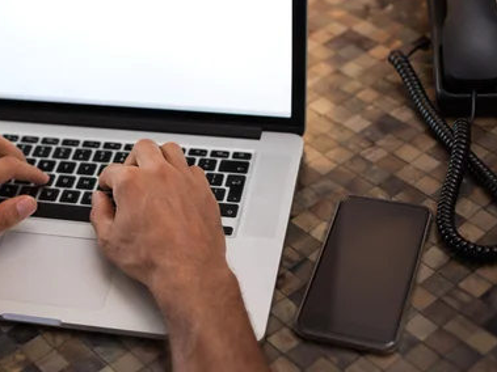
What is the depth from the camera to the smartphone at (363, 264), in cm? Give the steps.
Edge pixels: (383, 199), (345, 346)
True size across the line of sight ≈ 14.8 cm
Apparent size = √((383 − 345)² + (346 − 199)²) = 152 px
Focal length ≈ 1010 px
Depth = focal length × true size ÷ apparent size = 1010 × 14.8 ÷ 152 = 98.3 cm
